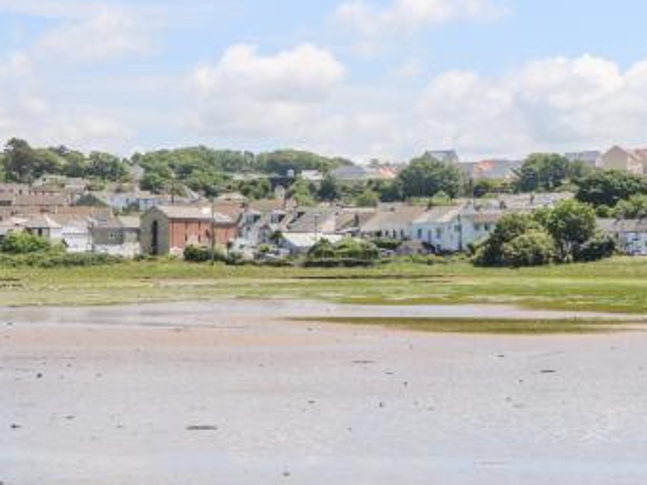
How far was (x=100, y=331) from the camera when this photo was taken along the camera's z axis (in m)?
61.2

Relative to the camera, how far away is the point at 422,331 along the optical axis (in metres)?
60.7

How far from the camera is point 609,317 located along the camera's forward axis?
70.0 m

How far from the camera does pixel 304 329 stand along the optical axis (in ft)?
207

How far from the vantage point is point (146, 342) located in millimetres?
54589

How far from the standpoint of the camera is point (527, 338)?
55713 millimetres

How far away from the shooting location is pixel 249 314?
76089 millimetres

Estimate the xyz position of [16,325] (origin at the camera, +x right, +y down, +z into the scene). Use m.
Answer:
(-14.15, 3.83, 65.85)

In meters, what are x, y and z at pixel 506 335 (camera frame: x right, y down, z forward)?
(7.28, 3.69, 57.88)

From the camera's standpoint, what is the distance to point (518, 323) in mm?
65424

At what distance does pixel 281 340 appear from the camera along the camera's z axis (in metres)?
56.1

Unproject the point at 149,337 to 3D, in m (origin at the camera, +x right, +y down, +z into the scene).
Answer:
(-6.99, 3.81, 57.80)
